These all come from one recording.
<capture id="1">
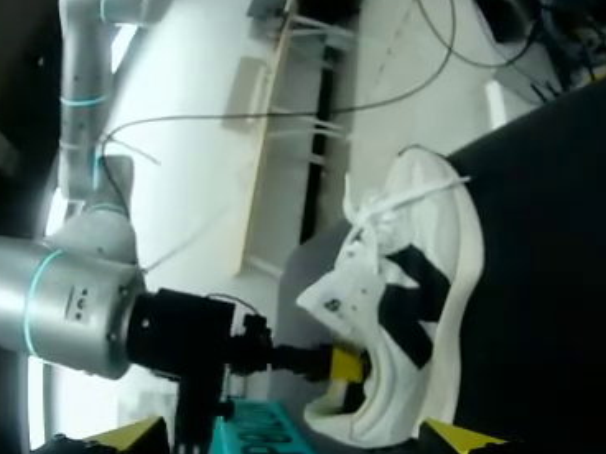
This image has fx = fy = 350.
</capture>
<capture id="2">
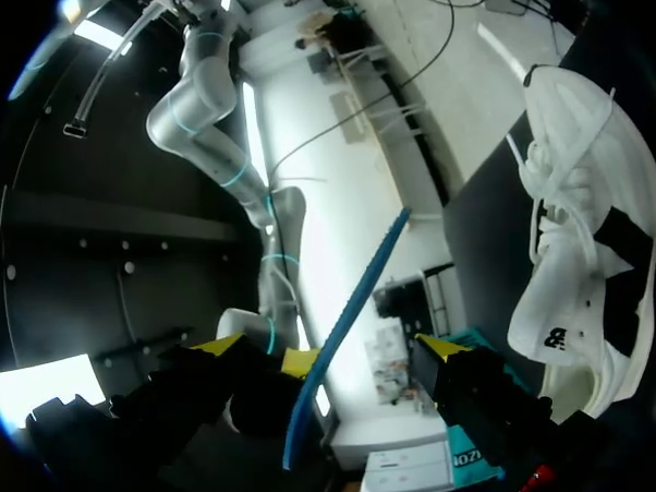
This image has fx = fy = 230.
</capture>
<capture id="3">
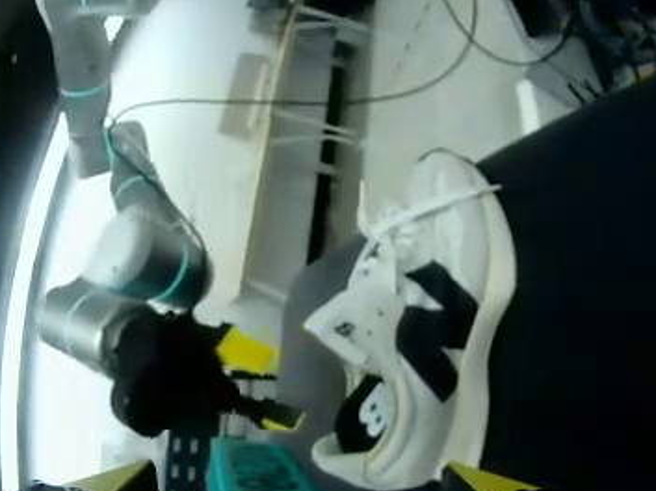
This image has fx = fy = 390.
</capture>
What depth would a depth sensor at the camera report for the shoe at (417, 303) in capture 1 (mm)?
265 mm
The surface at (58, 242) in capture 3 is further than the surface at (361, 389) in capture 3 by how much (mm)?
2501 mm
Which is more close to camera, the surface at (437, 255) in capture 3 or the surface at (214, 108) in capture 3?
the surface at (437, 255) in capture 3
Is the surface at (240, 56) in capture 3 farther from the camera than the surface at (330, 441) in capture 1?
yes
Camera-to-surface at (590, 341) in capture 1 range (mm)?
151 mm
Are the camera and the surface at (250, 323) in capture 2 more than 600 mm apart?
no
